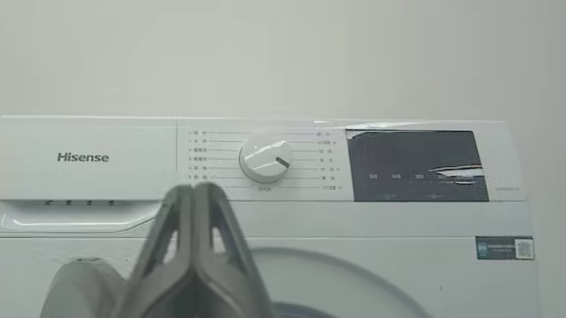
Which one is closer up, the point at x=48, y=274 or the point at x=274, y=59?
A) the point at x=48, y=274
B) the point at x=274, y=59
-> A) the point at x=48, y=274
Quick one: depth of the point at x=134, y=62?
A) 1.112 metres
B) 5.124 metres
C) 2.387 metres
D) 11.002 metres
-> A) 1.112 metres
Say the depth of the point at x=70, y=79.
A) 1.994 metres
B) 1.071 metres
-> B) 1.071 metres
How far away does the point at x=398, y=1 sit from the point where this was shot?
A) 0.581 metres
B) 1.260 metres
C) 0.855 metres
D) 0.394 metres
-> B) 1.260 metres
